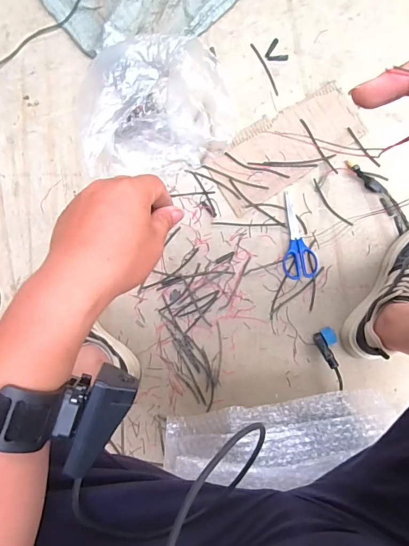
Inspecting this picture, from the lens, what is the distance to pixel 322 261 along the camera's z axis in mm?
737

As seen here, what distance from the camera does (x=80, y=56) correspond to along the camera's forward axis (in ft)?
2.477

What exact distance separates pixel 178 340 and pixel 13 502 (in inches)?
20.54

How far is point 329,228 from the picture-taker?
74.0 centimetres

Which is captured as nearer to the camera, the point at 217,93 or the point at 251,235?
the point at 217,93

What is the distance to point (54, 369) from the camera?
0.229 metres

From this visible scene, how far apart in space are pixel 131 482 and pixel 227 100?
22.53 inches

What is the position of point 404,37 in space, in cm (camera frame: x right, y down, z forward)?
(39.1, -45.9, 75.4)

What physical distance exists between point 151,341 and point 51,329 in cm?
52.6

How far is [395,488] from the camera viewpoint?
364 millimetres

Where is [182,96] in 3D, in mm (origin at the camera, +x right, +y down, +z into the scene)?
(-39, -317, 696)

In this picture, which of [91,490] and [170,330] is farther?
[170,330]

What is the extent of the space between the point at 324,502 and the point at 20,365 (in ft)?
1.115

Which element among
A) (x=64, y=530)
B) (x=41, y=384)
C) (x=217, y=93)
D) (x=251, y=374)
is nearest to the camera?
(x=41, y=384)

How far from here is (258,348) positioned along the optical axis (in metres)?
0.738

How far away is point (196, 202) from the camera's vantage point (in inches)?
29.32

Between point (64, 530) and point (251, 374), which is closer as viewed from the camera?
point (64, 530)

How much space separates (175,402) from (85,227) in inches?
22.01

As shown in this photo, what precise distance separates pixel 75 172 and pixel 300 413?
0.590m

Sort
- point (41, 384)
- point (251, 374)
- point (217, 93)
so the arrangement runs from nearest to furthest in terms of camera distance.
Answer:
point (41, 384) < point (217, 93) < point (251, 374)

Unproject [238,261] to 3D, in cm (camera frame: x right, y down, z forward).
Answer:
(6.5, -2.2, 74.1)

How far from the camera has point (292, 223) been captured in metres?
0.734

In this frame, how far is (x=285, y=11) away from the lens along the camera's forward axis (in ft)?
2.495
